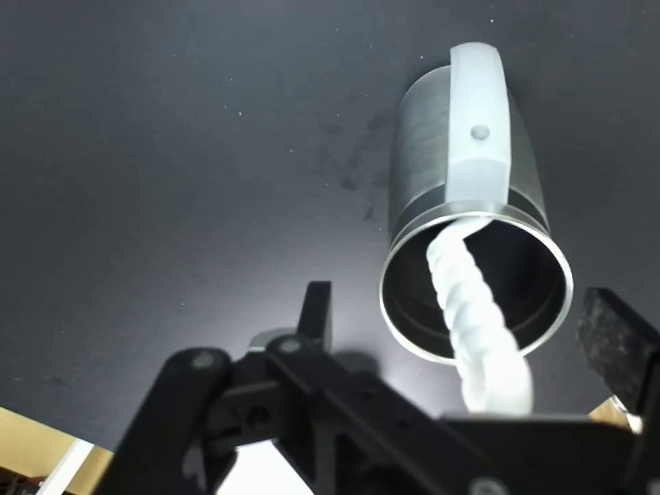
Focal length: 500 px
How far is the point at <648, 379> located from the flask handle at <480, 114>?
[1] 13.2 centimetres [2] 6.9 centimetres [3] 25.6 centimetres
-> [1] 13.2 centimetres
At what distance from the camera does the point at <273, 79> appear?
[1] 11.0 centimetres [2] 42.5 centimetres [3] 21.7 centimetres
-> [2] 42.5 centimetres
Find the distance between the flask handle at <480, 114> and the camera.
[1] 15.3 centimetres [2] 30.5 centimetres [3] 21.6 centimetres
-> [3] 21.6 centimetres
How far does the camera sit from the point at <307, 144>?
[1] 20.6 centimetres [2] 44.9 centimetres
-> [2] 44.9 centimetres
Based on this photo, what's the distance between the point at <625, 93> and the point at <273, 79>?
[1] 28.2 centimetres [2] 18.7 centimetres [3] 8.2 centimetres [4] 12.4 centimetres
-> [1] 28.2 centimetres
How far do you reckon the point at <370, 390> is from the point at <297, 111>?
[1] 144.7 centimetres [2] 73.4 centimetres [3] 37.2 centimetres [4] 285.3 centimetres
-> [3] 37.2 centimetres
